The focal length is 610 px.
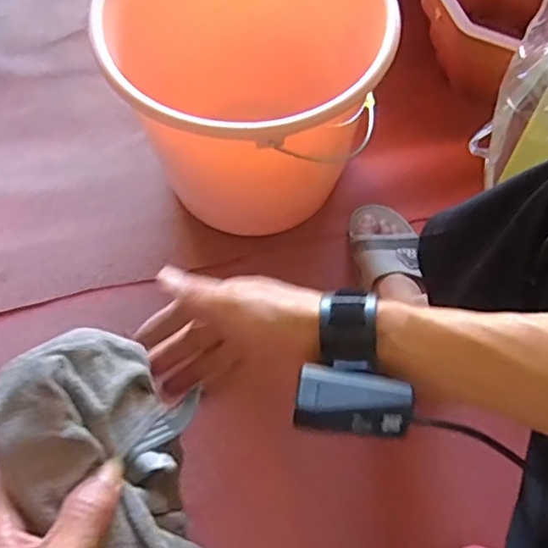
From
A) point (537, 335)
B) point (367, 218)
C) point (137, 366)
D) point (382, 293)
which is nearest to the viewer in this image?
point (537, 335)

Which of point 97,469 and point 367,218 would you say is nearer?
point 97,469

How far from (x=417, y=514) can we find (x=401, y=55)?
664 mm

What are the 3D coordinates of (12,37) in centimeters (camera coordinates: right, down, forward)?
(-43.4, -39.2, 100.7)

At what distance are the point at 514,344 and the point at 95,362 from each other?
10.31 inches

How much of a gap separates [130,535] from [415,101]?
2.475ft

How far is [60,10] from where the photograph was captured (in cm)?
102.1

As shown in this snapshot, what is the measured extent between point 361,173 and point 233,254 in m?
0.239

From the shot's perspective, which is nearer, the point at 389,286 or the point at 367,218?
the point at 389,286

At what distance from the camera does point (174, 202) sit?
887 mm

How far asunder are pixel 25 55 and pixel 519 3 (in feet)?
2.597

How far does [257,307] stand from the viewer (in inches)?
15.63

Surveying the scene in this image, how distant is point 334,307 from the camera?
389 mm

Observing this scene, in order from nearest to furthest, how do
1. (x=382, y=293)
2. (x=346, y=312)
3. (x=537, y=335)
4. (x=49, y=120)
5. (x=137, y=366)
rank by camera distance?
1. (x=537, y=335)
2. (x=346, y=312)
3. (x=137, y=366)
4. (x=382, y=293)
5. (x=49, y=120)

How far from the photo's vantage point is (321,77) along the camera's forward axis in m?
0.866

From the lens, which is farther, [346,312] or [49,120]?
[49,120]

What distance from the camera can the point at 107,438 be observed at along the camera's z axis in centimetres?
39.4

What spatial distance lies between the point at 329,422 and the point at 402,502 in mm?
488

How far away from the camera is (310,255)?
89.1 cm

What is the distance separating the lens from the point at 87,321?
2.756 feet

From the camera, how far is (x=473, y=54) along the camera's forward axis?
0.827m

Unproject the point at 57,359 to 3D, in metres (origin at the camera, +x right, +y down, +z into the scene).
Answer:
(-0.135, 0.053, 0.390)

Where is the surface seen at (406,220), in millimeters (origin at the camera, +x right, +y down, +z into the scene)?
(197, -80, 909)
